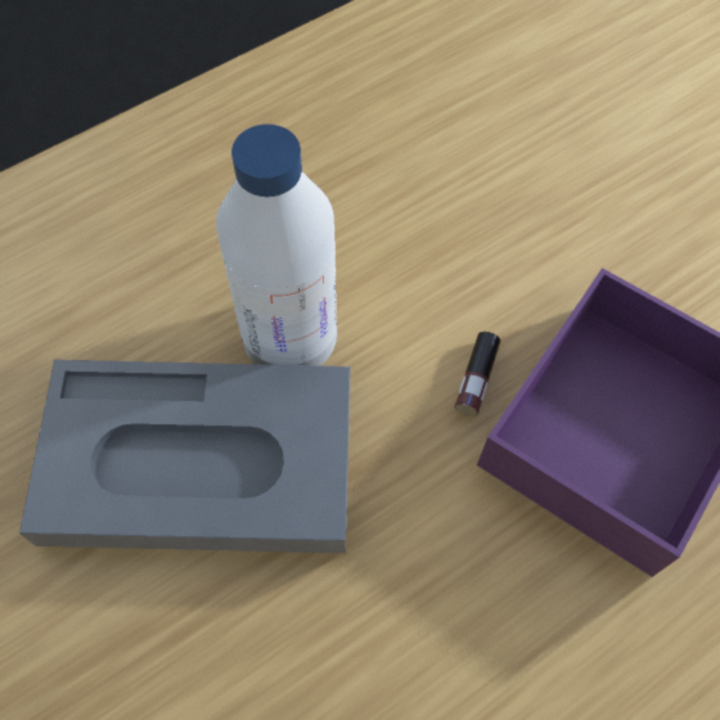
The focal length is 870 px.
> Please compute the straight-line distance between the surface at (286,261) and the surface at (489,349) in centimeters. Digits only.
15.5
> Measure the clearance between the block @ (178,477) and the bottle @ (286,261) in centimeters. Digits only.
0.4
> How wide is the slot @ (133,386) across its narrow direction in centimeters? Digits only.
1.7
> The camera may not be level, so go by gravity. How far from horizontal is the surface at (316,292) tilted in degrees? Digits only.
90
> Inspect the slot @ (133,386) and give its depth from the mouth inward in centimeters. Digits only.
0.6
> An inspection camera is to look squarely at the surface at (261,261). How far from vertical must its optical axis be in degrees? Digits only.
66
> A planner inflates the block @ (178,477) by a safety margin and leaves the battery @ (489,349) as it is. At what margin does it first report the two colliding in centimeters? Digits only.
6.0
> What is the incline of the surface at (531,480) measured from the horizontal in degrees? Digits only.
90
